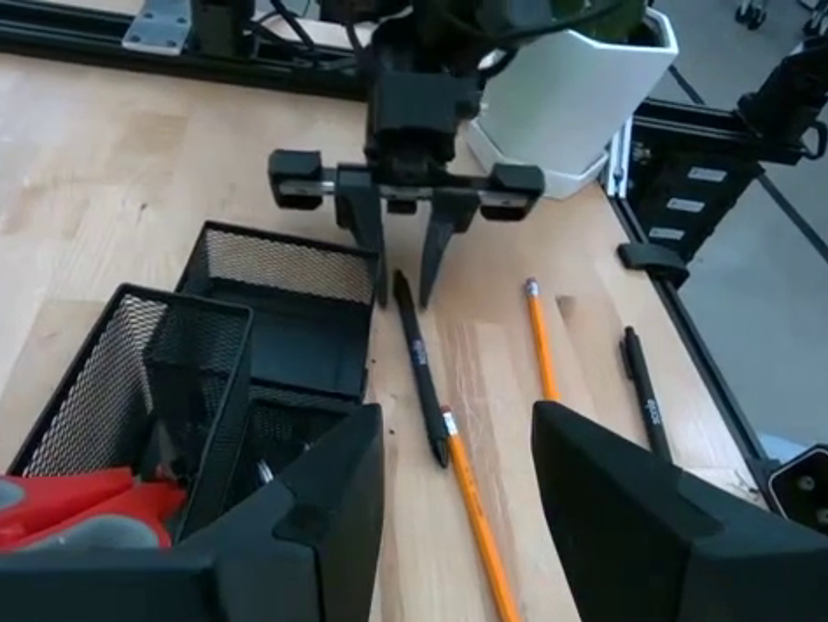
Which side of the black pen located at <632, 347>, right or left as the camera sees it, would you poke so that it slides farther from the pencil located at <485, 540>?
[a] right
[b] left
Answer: b
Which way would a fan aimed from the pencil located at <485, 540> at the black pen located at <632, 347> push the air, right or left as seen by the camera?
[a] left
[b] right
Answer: b
